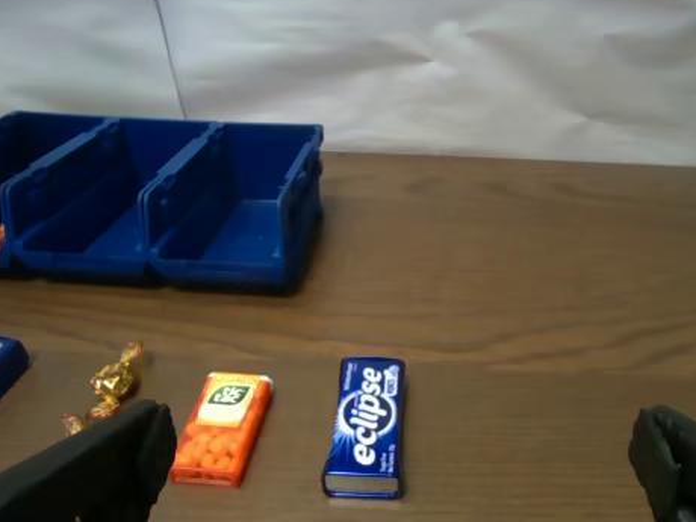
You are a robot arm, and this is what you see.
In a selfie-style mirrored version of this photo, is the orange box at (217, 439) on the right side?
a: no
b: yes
b
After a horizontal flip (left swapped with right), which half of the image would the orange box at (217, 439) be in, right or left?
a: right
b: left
a
